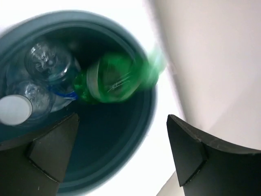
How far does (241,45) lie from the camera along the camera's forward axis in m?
0.40

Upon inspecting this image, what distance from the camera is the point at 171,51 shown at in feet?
1.96

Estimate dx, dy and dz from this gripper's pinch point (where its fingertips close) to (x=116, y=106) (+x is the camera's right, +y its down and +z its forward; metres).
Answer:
(-0.016, -0.003, 0.160)

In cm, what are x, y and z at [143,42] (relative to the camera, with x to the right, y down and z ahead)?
(5.3, -18.7, 51.8)

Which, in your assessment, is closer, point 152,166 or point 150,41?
point 150,41

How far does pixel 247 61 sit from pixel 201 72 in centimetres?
15.2

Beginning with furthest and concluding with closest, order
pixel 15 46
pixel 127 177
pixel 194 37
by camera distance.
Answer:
pixel 127 177 → pixel 194 37 → pixel 15 46

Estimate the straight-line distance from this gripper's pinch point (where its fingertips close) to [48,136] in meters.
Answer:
0.07

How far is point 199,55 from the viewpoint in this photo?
20.41 inches

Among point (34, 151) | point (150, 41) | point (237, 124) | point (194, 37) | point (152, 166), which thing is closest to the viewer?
point (34, 151)

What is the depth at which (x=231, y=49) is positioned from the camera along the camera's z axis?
42.8cm

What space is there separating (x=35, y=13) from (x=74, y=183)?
33.8 cm

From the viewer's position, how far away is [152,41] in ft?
1.77

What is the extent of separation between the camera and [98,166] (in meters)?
0.25

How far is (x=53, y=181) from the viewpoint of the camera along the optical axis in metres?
0.10

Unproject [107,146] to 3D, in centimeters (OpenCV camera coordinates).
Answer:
(-3.6, 8.2, 28.2)

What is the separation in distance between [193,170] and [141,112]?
183 millimetres

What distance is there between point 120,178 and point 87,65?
0.51m

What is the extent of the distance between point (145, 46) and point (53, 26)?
0.42 m

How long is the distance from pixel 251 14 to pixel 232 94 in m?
0.25

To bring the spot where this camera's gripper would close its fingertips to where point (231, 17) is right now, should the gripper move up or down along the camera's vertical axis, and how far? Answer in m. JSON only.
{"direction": "up", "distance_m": 0.212}

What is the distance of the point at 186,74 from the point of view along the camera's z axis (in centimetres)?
61.8

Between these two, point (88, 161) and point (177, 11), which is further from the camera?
point (177, 11)

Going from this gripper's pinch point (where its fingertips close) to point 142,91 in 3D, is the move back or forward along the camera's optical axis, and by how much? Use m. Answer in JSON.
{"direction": "forward", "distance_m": 0.112}

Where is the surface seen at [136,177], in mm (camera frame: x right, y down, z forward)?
(41, 345, 703)

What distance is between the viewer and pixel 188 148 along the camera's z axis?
9.7 centimetres
